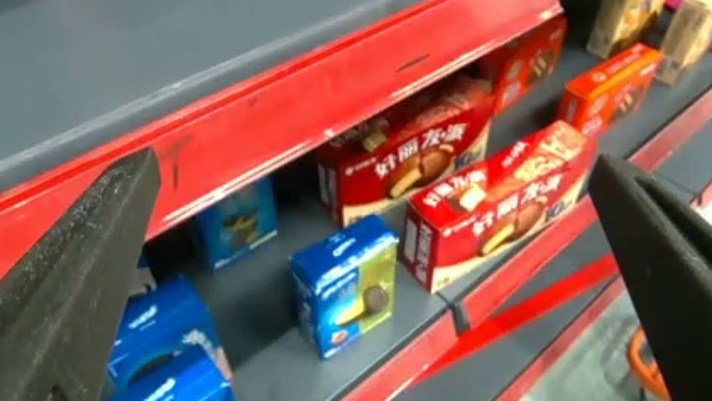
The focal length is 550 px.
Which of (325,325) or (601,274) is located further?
(601,274)

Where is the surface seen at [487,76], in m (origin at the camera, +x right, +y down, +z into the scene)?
(0.196, -0.184, 0.846)

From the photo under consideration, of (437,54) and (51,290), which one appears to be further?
(437,54)

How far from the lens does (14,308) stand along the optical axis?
8.0cm

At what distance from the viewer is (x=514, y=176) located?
2.116ft

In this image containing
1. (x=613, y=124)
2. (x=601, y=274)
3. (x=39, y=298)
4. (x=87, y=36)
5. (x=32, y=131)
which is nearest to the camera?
(x=39, y=298)

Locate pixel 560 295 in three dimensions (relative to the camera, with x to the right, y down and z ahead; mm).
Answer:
(407, 190, 1136)

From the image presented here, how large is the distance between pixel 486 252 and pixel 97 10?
52.9 cm

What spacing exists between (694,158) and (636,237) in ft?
4.564

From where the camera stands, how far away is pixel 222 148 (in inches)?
9.25

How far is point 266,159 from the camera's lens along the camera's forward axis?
0.248 m

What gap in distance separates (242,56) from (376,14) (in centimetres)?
7.2

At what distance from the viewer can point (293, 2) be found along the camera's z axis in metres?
0.278

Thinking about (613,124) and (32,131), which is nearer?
(32,131)

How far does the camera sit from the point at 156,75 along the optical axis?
236 mm

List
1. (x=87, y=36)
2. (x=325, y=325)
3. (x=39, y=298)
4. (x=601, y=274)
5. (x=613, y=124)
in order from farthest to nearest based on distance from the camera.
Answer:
(x=601, y=274) > (x=613, y=124) > (x=325, y=325) > (x=87, y=36) > (x=39, y=298)

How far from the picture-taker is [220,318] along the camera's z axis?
639 mm

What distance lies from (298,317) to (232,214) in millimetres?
138

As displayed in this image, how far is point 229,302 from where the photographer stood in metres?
0.652

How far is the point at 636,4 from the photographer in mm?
957

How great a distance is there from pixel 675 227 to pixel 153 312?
0.465 metres

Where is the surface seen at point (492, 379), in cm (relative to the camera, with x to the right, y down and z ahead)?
(24.6, 32.5, 102.0)

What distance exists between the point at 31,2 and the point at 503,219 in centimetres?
52.2
